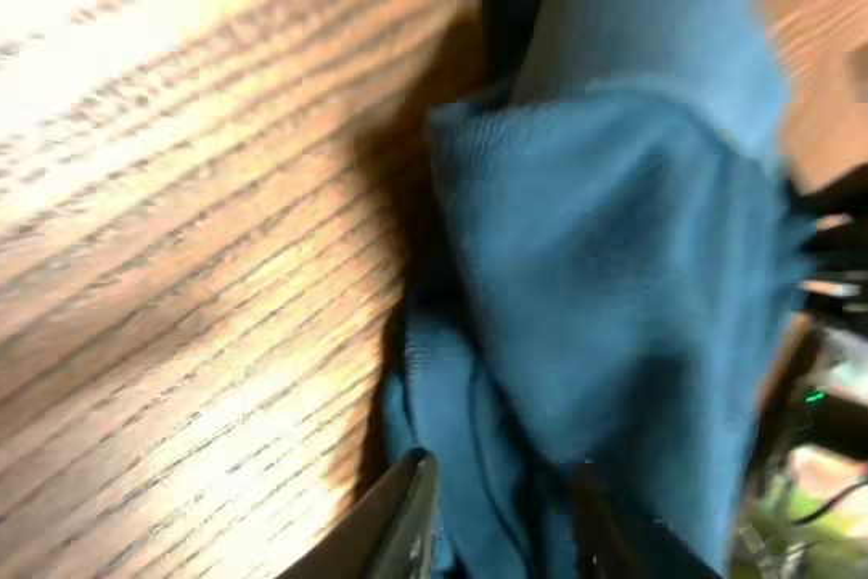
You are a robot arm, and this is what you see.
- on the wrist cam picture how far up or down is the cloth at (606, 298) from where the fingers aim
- In the gripper's frame, the cloth sits relative to its pointing line, up or down, at 0.9 cm up.
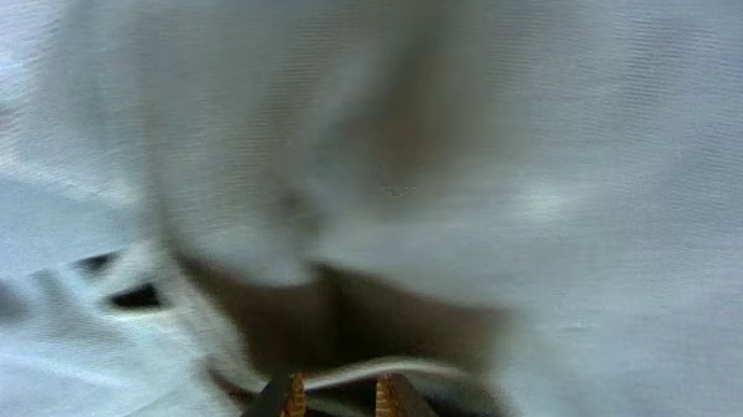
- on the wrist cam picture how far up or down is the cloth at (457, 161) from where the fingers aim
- In the gripper's frame, the cloth sits relative to its pointing line, up or down, at 3.2 cm up.
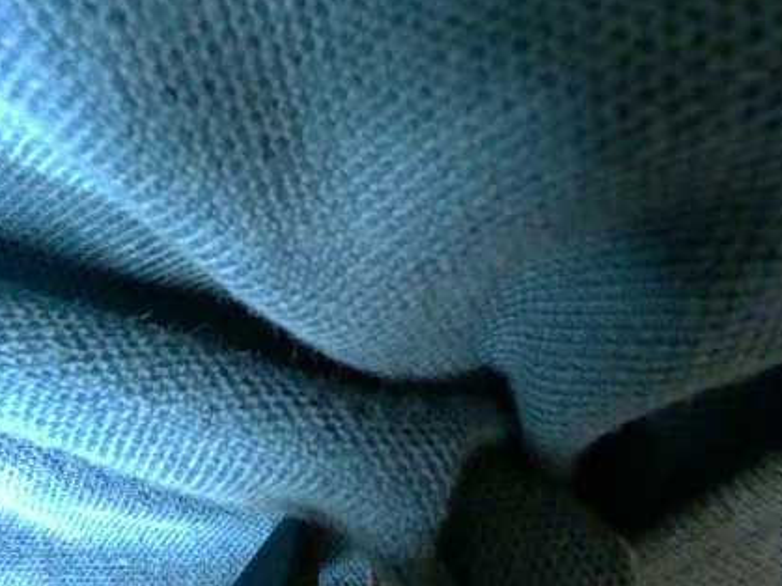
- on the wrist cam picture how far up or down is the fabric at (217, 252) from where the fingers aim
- In the gripper's frame, the fabric at (217, 252) sits relative to its pointing line, up or down, at 4.9 cm up.
